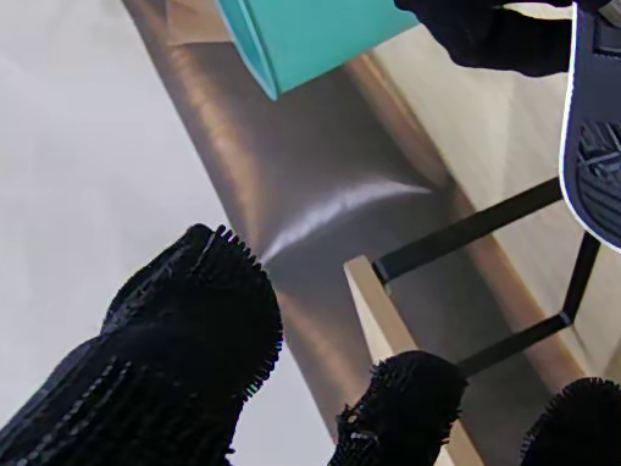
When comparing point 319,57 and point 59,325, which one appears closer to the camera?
point 319,57

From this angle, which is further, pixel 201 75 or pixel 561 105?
pixel 201 75

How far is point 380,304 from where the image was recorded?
329 millimetres

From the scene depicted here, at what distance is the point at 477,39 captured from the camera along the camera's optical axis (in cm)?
24.0

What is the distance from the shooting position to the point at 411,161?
2.143ft

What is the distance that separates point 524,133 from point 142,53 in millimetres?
406

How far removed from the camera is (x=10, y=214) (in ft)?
2.059

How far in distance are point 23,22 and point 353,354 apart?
1.484ft

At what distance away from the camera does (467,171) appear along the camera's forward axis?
1.976ft

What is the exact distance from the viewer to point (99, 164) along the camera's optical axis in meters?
0.649

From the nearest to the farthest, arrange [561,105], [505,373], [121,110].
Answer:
[561,105] → [505,373] → [121,110]

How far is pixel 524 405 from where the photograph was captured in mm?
522

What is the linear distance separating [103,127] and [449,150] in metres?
0.320

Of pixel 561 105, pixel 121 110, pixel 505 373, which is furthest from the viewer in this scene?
pixel 121 110

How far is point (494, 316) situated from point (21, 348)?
15.37 inches

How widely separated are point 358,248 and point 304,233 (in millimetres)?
51

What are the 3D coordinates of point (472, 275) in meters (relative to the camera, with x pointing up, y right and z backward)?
(-0.038, 0.146, -0.585)

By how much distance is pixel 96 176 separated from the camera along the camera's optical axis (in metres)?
0.645

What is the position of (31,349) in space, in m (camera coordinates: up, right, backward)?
(-0.097, -0.222, -0.576)

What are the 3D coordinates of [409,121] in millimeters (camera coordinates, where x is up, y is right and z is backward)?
(110, 101, -674)

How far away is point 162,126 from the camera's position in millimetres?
668

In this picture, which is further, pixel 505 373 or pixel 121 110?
pixel 121 110

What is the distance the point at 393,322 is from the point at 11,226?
42.1 cm
